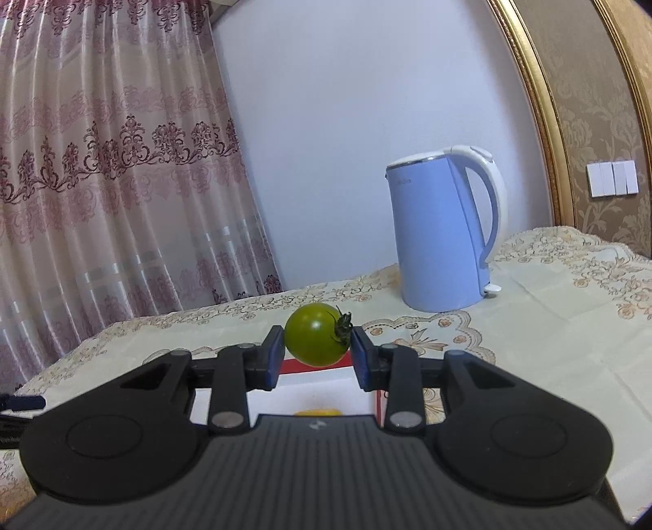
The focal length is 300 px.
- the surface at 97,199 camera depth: 869 mm
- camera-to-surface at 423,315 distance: 432 mm
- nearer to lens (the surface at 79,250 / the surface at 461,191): the surface at 461,191
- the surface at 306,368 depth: 338 mm
